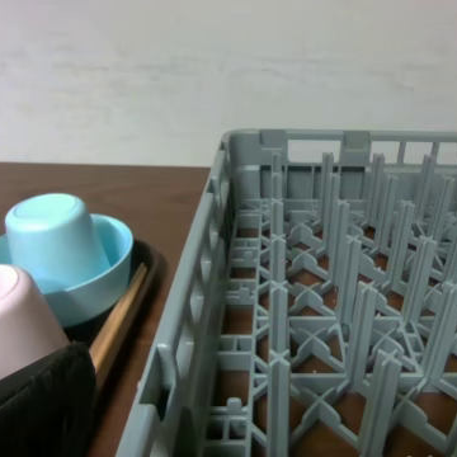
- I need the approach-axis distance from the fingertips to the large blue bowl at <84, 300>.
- 0.189 m
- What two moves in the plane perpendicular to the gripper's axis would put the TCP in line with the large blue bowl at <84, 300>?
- 0.157 m to the left, 0.110 m down
